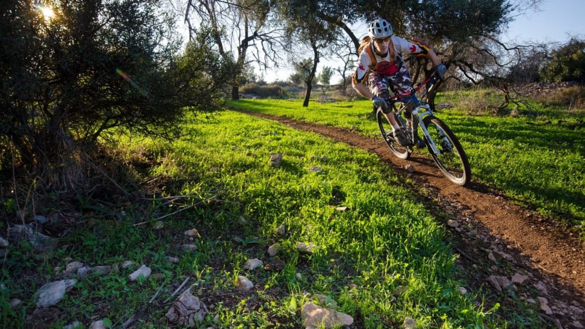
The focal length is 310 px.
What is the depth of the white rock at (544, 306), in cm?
258.4
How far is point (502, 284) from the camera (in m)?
2.826
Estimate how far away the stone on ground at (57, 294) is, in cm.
215.8
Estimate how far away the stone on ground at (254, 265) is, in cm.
273.0
